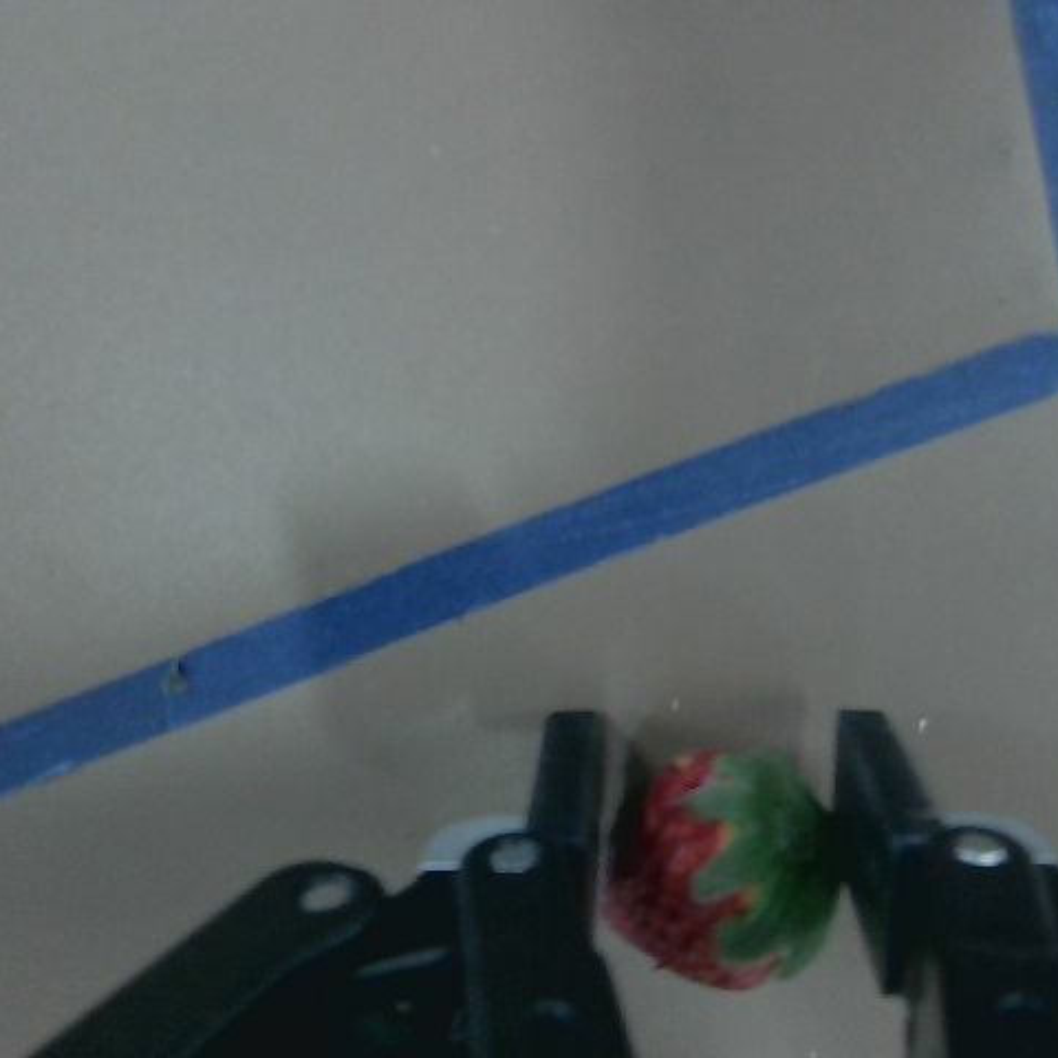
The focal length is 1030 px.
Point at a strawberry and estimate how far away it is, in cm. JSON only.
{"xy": [724, 876], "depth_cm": 13.6}
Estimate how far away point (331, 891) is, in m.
0.106
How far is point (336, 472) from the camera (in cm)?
13.6
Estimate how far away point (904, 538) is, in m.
0.152
